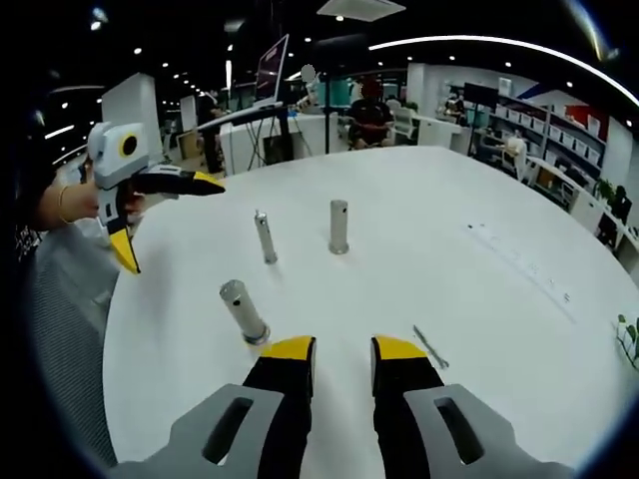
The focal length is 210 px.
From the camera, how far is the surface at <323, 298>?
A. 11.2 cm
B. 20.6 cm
B. 20.6 cm
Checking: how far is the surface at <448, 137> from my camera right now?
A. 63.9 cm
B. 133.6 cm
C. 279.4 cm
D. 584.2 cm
C. 279.4 cm
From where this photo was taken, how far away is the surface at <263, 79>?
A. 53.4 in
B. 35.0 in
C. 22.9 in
C. 22.9 in
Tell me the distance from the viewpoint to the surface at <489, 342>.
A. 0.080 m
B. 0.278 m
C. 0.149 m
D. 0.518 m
C. 0.149 m
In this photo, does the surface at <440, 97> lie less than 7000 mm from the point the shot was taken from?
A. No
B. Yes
B. Yes
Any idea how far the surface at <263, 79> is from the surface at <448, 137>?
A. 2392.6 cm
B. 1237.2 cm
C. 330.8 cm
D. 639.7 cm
C. 330.8 cm
